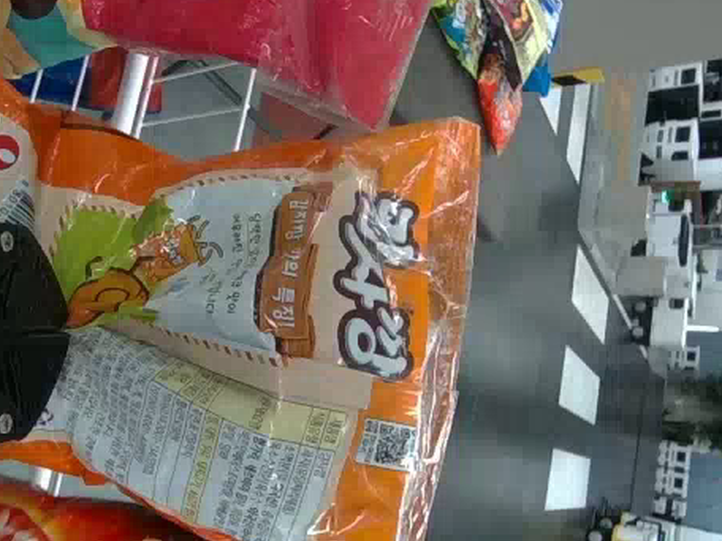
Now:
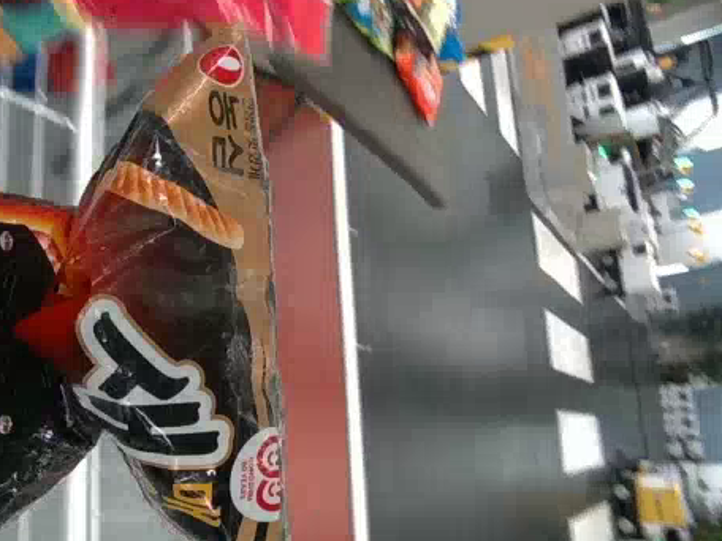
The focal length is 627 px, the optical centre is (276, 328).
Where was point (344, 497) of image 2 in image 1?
hidden
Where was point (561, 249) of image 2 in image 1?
[597, 287]
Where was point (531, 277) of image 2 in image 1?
[560, 309]
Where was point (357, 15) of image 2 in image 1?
[449, 28]
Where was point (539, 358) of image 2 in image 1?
[548, 390]
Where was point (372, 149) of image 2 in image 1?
hidden
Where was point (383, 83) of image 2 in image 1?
[460, 103]
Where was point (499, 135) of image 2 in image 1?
[564, 159]
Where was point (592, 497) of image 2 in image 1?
[566, 538]
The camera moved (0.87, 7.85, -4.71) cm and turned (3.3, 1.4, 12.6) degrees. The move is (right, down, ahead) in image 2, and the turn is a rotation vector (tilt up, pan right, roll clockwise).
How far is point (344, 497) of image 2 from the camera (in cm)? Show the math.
Same point in image 1: hidden, so can't triangulate
Depth: about 250.4 cm
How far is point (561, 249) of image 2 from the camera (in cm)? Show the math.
Same point in image 1: (597, 287)
Lens distortion: small
Without the rotation = (597, 287) rotated by (-3.3, -1.4, -12.6) degrees = (564, 257)
Shift in y = 257 - 249 = 8 px, too small to triangulate
Depth: about 637.6 cm
